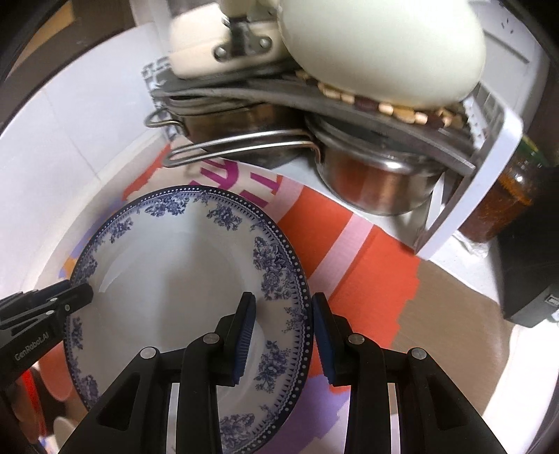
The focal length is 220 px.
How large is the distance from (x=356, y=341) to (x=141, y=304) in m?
0.140

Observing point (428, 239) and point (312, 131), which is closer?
point (428, 239)

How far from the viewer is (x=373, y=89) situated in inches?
3.78

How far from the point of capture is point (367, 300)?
17.9cm

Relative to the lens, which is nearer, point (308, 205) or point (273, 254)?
point (273, 254)

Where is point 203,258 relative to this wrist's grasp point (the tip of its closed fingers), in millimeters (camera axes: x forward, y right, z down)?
(10, -55, -25)

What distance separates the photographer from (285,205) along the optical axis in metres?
0.236

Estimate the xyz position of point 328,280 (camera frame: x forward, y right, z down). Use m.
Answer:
(0.191, 0.041, 0.036)

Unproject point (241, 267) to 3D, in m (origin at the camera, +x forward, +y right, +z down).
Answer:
(0.134, -0.026, 0.017)

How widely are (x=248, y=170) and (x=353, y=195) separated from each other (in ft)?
0.403

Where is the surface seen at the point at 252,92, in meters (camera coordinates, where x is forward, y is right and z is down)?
(0.145, -0.025, -0.121)

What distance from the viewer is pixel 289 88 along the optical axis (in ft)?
0.446

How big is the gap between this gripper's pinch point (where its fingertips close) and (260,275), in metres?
0.021

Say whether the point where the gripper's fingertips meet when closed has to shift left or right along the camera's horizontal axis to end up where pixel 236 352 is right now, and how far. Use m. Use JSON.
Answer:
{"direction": "left", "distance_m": 0.018}

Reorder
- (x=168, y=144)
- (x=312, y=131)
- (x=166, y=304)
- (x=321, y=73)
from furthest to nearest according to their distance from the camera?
(x=168, y=144)
(x=312, y=131)
(x=166, y=304)
(x=321, y=73)

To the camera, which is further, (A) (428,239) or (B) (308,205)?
(B) (308,205)

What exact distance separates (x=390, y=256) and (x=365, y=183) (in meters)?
0.076

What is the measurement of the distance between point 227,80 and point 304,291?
7.64 inches

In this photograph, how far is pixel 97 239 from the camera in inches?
5.48

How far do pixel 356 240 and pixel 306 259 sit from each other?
5.5 cm

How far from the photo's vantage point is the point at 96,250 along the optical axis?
13.7 centimetres

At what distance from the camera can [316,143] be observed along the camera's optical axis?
0.644 ft

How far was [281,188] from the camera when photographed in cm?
24.2

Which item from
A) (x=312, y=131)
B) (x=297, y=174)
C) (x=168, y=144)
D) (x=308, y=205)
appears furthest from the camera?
(x=168, y=144)

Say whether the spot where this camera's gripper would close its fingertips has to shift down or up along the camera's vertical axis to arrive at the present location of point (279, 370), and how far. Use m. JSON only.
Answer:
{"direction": "down", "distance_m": 0.032}

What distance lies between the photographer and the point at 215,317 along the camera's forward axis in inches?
4.75

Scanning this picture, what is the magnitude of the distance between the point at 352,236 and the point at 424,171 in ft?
0.315
